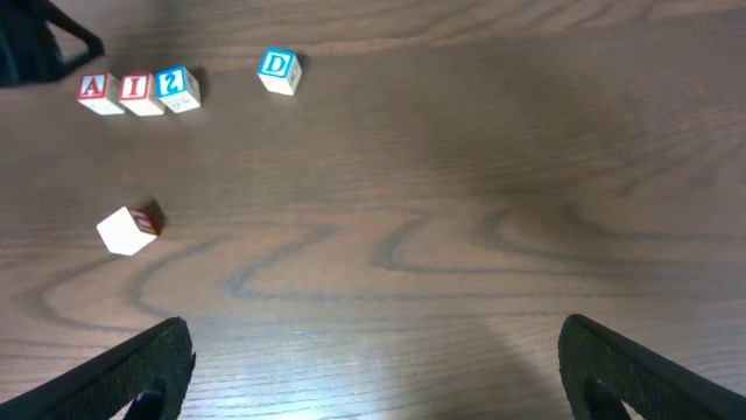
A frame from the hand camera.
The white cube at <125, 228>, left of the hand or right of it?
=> Left, as far as I can tell.
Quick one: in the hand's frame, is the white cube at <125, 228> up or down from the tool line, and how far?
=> It's 8.5 cm down.
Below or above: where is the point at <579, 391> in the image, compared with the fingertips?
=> The point at <579, 391> appears below the fingertips in the image.
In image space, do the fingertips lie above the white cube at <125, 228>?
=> No.
